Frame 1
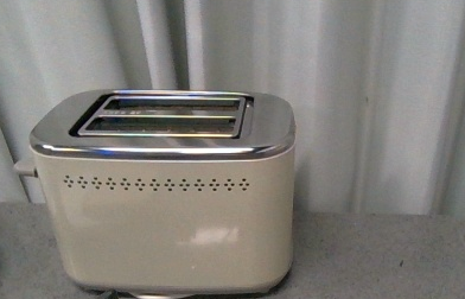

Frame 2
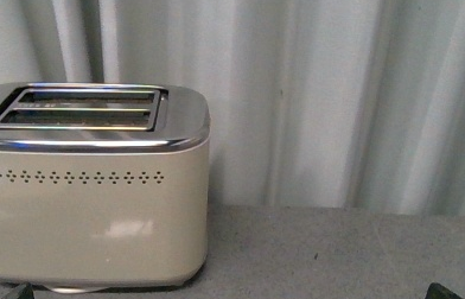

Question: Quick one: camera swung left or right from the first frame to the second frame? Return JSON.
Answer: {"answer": "right"}

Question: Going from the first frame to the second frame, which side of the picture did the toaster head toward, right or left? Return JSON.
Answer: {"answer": "left"}

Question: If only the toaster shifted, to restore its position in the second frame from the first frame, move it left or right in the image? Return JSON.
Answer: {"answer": "left"}

